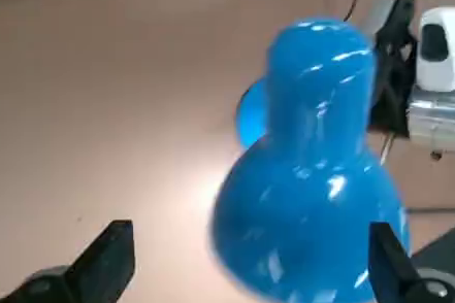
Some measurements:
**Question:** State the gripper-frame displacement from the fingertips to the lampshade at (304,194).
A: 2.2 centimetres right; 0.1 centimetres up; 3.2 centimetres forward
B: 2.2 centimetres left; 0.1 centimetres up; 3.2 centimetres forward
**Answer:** A: 2.2 centimetres right; 0.1 centimetres up; 3.2 centimetres forward

